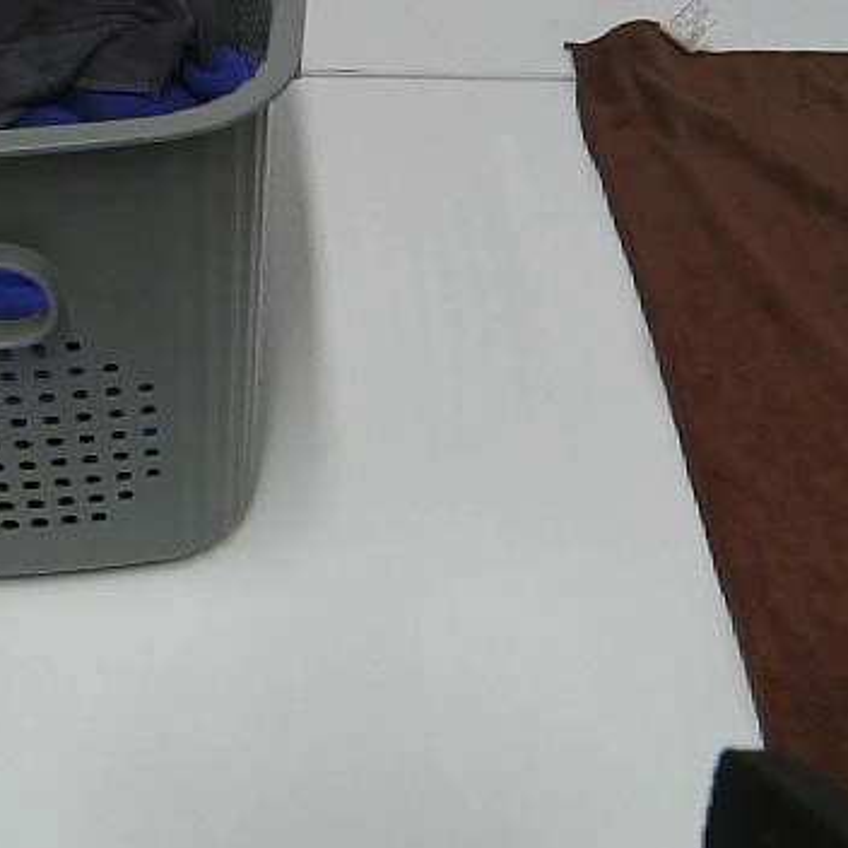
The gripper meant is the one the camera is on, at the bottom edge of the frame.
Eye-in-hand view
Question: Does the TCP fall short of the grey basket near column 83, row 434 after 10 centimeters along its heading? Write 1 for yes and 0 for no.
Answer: 1

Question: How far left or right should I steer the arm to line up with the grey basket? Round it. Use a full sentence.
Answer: Relative to the jaws, the side-to-side position of the grey basket is 6 centimeters left.

